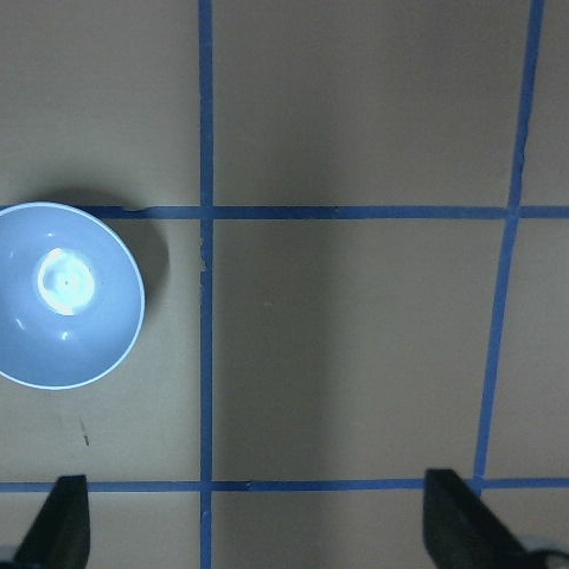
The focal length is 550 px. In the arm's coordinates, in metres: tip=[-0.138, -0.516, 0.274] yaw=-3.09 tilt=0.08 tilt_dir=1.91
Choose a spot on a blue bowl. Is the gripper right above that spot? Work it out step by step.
Blue bowl: pixel (49, 299)
Where the gripper would land: (218, 290)
Offset right in the picture ≈ -0.135 m
Offset up in the picture ≈ -0.003 m
Picture right, in the arm's axes = (cos(yaw), sin(yaw)) = (cos(-3.09), sin(-3.09)) = (-0.999, -0.052)
Picture up, in the arm's axes = (-sin(yaw), cos(yaw)) = (0.052, -0.999)
Move = offset right * picture right + offset up * picture up = -0.135 * (-0.999, -0.052) + (-0.003) * (0.052, -0.999) = (0.135, 0.010) m
Target = tip + move = (-0.138, -0.516) + (0.135, 0.010) = (-0.003, -0.506) m
Distance to move = sqrt(0.135^2 + 0.010^2) = 0.135 m
Lined up (within 0.02 m)? 0.135 >= 0.02, so no
